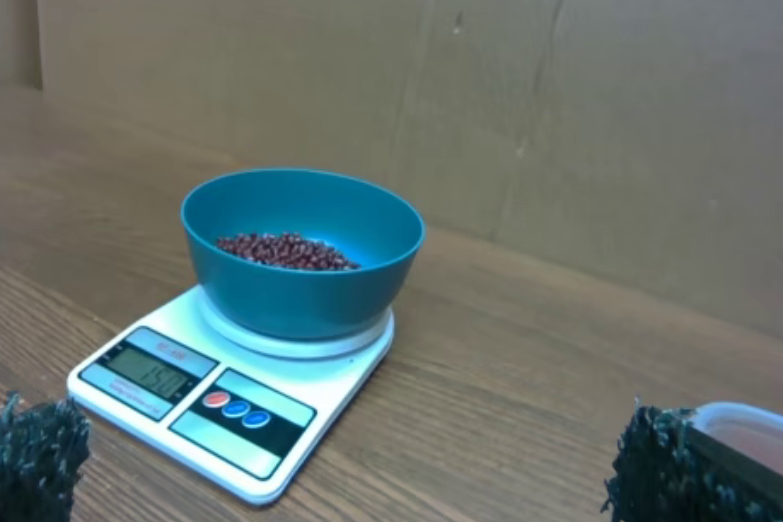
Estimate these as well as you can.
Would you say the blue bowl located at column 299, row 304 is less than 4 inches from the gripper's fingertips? No
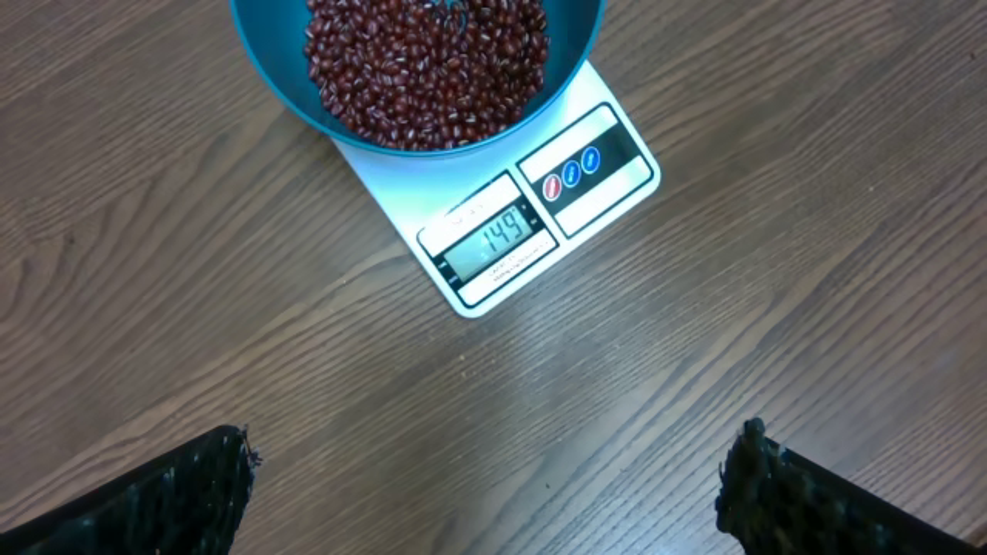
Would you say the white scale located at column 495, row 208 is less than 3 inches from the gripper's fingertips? No
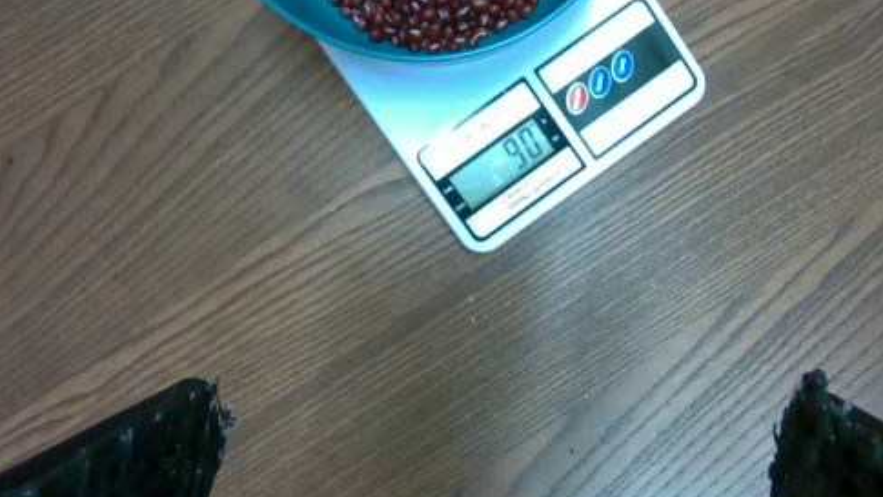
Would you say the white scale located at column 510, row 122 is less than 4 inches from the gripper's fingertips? No
